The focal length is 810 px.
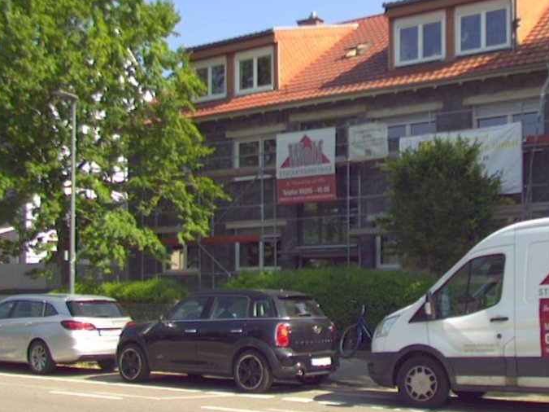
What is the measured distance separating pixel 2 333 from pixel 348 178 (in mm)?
12853

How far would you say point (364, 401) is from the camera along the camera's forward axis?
1121 centimetres

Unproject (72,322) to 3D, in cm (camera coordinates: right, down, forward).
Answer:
(-360, 204, 1457)

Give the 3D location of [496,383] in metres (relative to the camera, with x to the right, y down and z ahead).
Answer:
(2.75, 2.13, 9.79)

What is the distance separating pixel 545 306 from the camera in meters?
9.54

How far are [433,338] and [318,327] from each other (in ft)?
8.26

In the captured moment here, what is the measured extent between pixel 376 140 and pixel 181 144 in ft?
20.2

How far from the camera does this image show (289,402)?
10956mm

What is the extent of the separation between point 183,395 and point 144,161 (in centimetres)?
1535

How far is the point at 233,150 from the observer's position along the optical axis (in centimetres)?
2676

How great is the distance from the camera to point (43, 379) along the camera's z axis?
563 inches

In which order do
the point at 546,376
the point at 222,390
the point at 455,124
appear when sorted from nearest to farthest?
the point at 546,376 → the point at 222,390 → the point at 455,124

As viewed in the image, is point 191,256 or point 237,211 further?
point 191,256

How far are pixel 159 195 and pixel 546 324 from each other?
15.3 meters

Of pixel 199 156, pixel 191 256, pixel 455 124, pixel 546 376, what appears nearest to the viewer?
pixel 546 376

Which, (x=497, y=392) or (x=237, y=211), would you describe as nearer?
(x=497, y=392)

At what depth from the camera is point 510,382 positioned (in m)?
9.66

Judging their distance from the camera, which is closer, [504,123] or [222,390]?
[222,390]

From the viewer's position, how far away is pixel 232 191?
86.7 feet

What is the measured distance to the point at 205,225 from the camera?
24112 millimetres

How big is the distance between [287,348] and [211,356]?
4.34ft

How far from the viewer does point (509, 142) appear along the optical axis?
20.3 metres

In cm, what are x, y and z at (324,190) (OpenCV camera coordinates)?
(145, -41, 2330)
